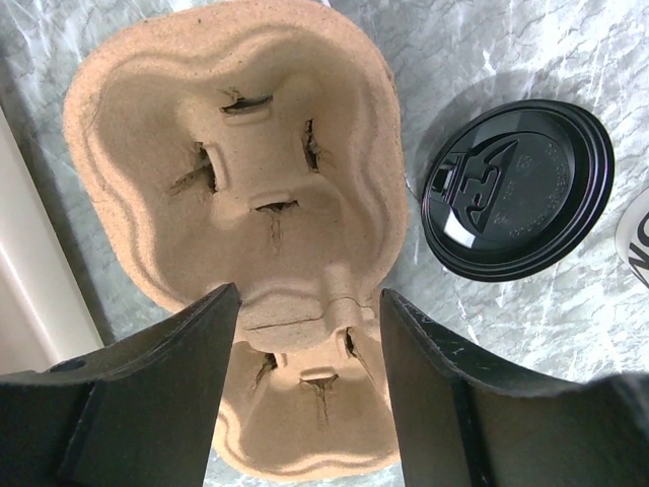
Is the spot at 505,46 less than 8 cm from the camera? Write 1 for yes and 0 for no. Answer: 0
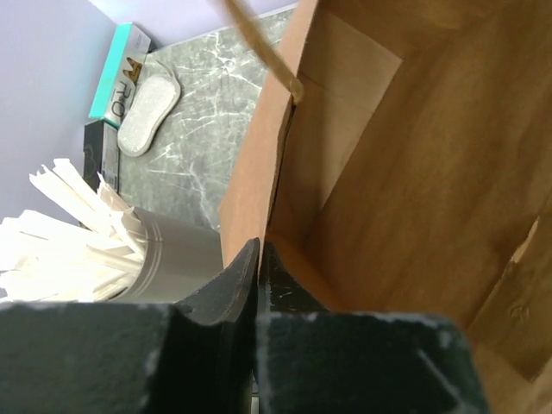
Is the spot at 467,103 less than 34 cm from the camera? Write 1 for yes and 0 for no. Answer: 1
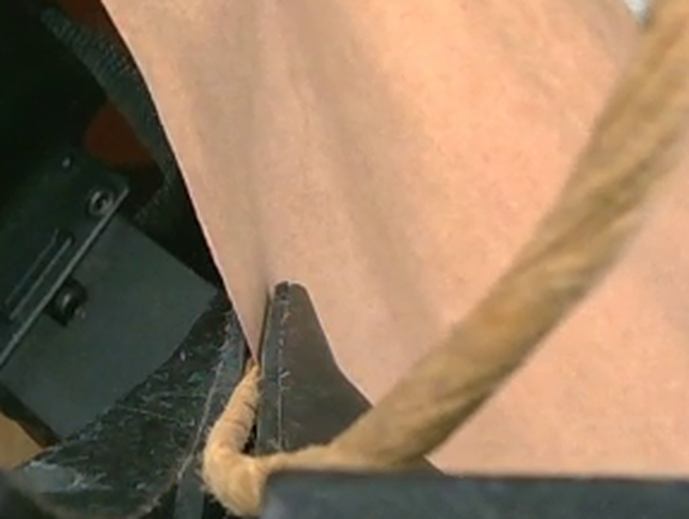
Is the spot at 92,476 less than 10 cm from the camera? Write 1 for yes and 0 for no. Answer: 1
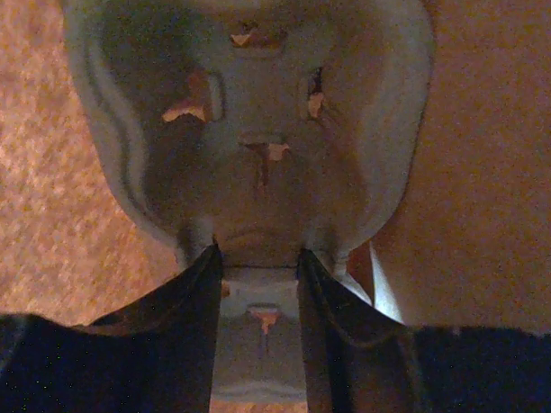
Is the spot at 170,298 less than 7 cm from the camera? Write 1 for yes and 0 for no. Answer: 0
